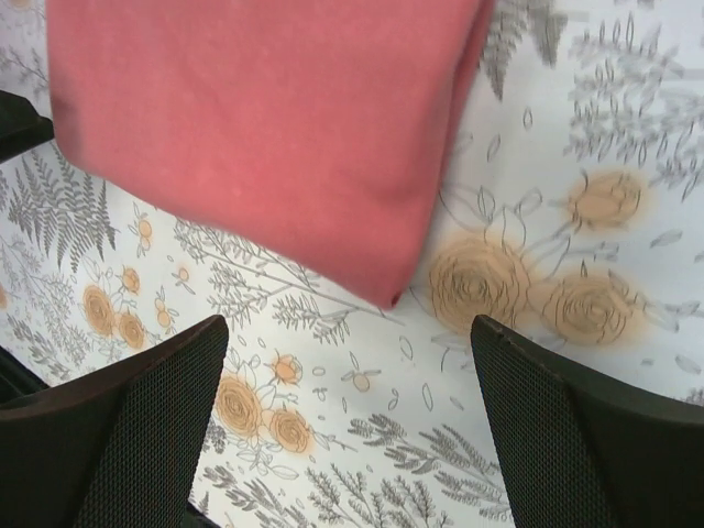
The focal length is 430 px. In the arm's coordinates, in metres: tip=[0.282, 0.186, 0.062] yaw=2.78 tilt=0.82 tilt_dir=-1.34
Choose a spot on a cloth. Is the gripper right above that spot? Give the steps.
Cloth: pixel (289, 125)
Where the gripper would land: (390, 301)
Offset right in the image ≈ -0.045 m
Offset up in the image ≈ 0.069 m
Image right, in the arm's axes = (cos(yaw), sin(yaw)) = (cos(2.78), sin(2.78)) = (-0.935, 0.354)
Image up, in the arm's axes = (-sin(yaw), cos(yaw)) = (-0.354, -0.935)
Move = offset right × image right + offset up × image up = -0.045 × (-0.935, 0.354) + 0.069 × (-0.354, -0.935) = (0.018, -0.080) m
Target = tip + move = (0.282, 0.186) + (0.018, -0.080) = (0.300, 0.106) m
Length of the move = √(0.018² + (-0.080)²) = 0.082 m
Lined up (within 0.02 m)? 0.082 ≥ 0.02, so no
